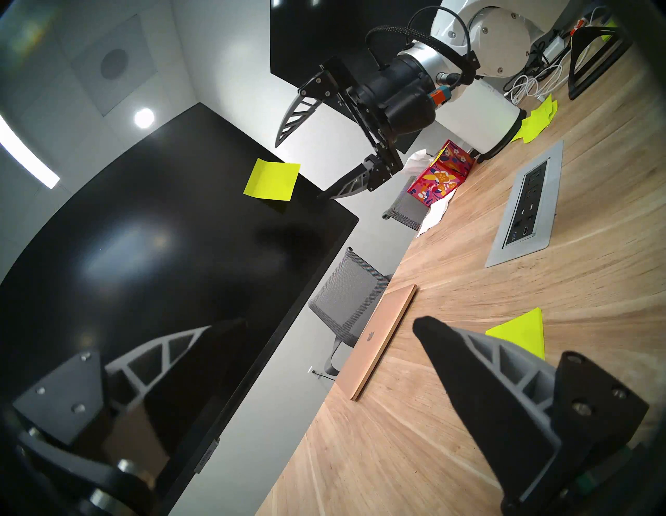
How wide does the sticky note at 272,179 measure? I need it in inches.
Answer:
3.0 in.
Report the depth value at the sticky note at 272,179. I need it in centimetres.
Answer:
40.1 cm.
